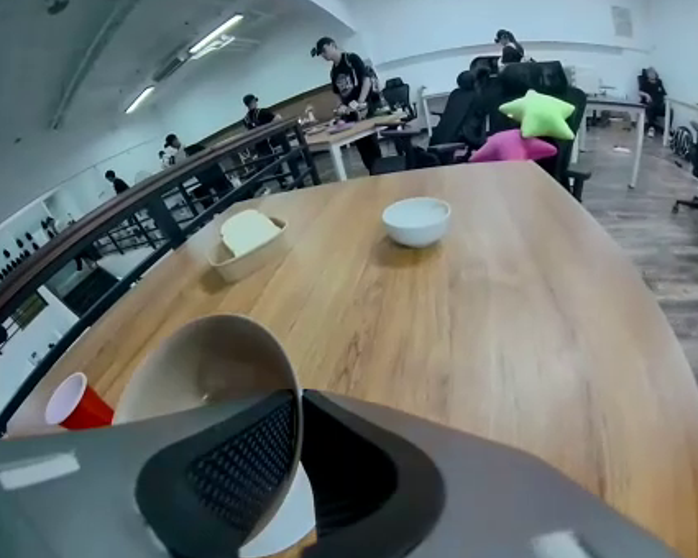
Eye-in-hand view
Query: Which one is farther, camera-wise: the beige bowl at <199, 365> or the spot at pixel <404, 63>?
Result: spot at pixel <404, 63>
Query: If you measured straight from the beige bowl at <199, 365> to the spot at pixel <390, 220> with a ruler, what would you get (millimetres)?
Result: 345
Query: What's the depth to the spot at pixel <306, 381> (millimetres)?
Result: 242
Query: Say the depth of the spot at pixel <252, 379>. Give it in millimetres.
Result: 118
